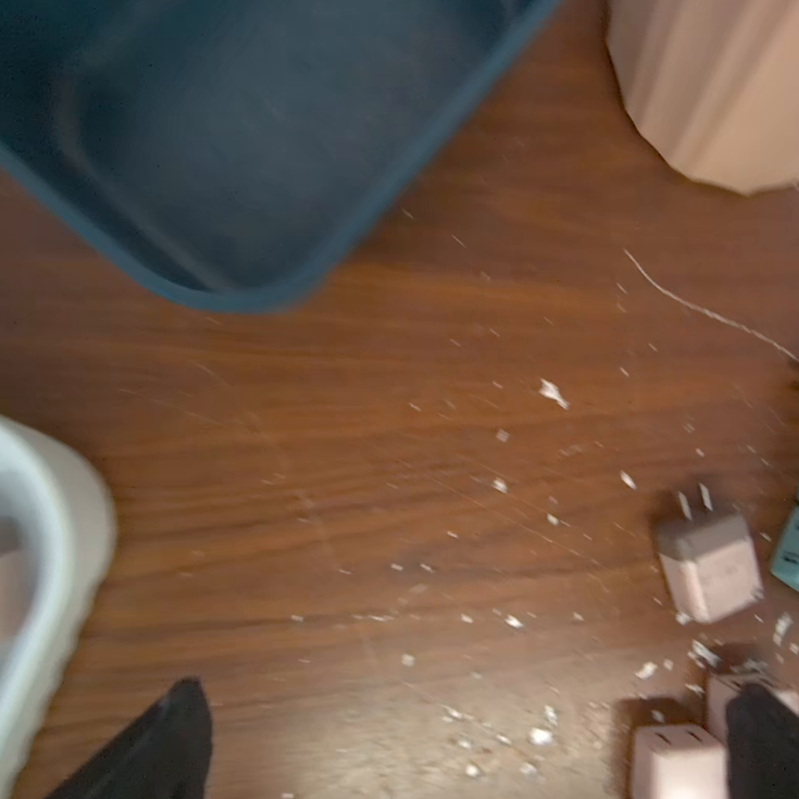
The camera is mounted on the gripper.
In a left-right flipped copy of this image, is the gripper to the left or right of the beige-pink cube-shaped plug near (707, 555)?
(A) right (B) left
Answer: (A) right
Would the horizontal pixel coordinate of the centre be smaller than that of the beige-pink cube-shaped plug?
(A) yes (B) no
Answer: (A) yes
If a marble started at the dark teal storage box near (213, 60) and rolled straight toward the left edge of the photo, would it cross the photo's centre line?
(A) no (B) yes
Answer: (A) no
